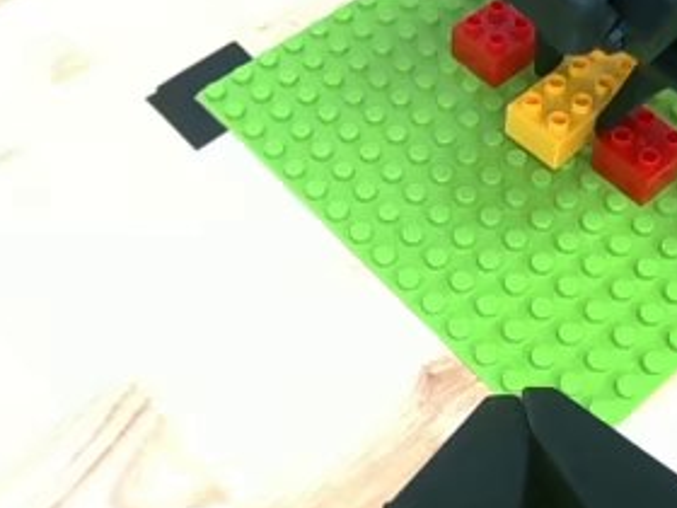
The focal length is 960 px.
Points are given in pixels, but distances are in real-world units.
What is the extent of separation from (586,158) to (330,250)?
126mm

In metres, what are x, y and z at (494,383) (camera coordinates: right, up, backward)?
(0.062, -0.051, -0.375)

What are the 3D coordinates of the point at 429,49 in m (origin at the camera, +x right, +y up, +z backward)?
(0.046, 0.103, -0.478)

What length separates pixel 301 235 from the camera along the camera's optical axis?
0.424 metres

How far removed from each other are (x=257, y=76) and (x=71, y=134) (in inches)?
3.67

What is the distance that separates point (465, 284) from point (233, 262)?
101 mm

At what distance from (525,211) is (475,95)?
7.5cm

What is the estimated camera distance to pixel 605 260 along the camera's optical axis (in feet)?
1.307

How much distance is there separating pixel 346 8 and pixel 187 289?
0.592ft

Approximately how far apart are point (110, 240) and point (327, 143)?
10.7cm

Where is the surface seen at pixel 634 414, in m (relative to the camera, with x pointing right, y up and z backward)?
(0.116, -0.063, -0.362)

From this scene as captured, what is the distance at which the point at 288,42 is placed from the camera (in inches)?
19.22

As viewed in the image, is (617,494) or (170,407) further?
(170,407)

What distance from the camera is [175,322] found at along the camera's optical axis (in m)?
0.404

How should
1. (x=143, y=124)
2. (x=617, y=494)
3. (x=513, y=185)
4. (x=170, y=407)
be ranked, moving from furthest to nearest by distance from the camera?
(x=143, y=124) > (x=513, y=185) > (x=170, y=407) > (x=617, y=494)

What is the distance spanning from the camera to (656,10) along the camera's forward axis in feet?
0.997

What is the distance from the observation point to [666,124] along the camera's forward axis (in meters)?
0.420

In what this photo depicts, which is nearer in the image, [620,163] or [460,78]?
[620,163]

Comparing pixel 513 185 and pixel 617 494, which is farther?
pixel 513 185

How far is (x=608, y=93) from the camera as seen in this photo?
0.425 meters

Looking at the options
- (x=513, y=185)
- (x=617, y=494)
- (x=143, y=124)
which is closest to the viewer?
(x=617, y=494)

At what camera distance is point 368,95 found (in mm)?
468

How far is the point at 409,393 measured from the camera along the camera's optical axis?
377 millimetres
